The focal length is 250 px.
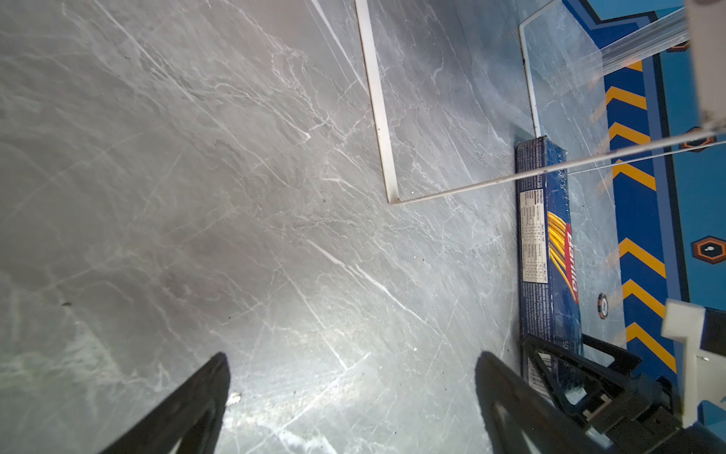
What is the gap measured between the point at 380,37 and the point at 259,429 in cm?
28.0

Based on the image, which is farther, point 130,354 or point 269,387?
point 269,387

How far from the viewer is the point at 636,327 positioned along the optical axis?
533 millimetres

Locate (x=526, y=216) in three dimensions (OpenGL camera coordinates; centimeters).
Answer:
(20.9, 0.7, -30.9)

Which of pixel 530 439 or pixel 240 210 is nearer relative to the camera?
pixel 530 439

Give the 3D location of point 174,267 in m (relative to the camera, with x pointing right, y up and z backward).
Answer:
(-0.092, -0.021, -0.131)

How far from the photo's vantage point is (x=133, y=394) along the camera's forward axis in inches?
4.67

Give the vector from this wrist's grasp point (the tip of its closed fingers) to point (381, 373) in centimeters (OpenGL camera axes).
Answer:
(2.0, -5.6, -9.8)

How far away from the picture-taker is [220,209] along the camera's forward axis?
14.4 cm

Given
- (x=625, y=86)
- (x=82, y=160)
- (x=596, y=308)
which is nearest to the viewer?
(x=82, y=160)

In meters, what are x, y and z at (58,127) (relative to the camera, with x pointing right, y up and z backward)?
(-0.131, 0.039, -0.112)

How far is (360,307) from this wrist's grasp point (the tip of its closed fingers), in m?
0.092

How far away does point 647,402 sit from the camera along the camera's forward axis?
0.672ft

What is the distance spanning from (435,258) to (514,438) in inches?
6.22

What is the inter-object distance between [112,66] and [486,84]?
0.338 metres

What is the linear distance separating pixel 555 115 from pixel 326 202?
1.419 feet

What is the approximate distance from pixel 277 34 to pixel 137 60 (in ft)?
0.268

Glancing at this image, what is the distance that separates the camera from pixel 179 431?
0.217ft

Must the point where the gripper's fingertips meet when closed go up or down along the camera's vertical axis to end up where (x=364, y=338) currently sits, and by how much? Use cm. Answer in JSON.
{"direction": "down", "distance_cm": 2.9}

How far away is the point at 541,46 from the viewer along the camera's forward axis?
0.395 meters

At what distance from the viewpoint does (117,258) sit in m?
0.119

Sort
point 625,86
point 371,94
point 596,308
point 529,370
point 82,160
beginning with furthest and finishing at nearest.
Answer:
point 625,86
point 596,308
point 529,370
point 371,94
point 82,160

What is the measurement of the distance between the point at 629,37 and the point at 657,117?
0.578 feet

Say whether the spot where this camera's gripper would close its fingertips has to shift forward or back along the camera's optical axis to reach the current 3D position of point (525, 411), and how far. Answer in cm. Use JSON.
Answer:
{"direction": "back", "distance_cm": 2.4}

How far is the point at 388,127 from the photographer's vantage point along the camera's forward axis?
21.5 centimetres

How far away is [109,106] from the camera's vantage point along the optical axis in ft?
0.399

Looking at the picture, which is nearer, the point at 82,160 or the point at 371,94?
the point at 82,160
